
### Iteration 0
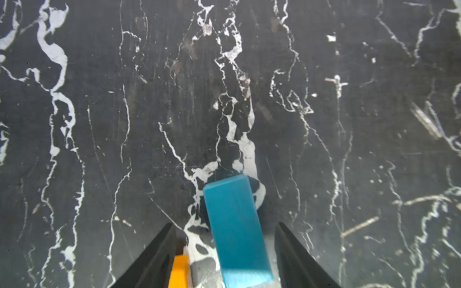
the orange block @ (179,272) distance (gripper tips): 39 millimeters.

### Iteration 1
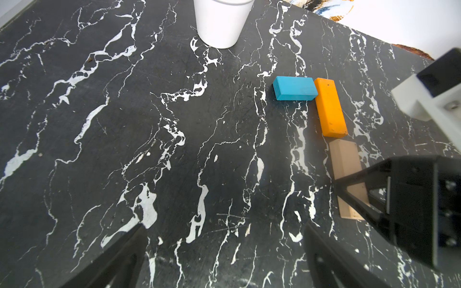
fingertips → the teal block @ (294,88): 204 millimeters.
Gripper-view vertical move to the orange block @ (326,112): Up.

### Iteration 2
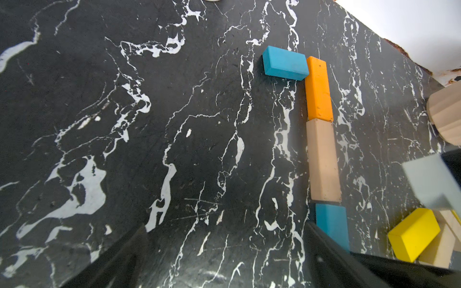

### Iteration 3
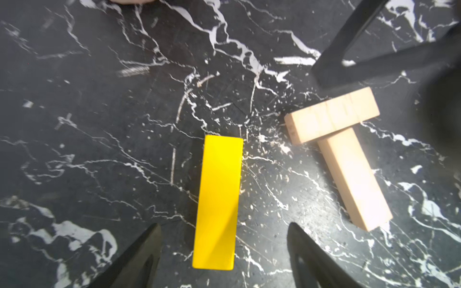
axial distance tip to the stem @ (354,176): 41 millimeters.
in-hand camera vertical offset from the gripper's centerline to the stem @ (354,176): Up: 4 millimeters.
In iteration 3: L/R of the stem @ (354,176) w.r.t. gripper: Right.
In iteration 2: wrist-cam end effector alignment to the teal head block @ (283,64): Right: 73 millimeters, up: 76 millimeters.
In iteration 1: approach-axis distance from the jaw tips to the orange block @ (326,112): 156 millimeters.
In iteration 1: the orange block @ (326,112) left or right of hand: Right.
